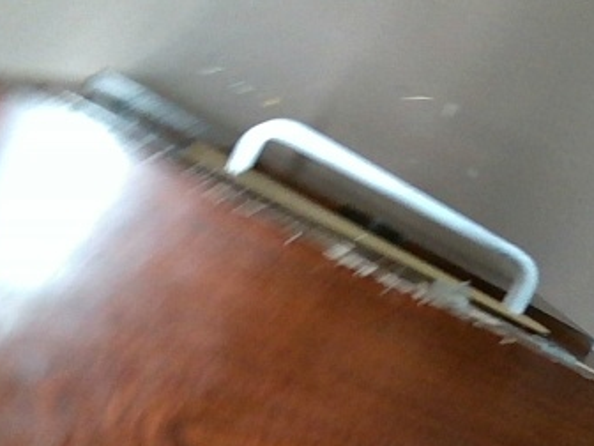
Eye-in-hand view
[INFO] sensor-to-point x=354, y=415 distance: 29.7 cm
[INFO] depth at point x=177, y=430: 29.4 cm
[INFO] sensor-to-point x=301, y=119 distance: 48.2 cm
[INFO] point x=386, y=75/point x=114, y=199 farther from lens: point x=386, y=75
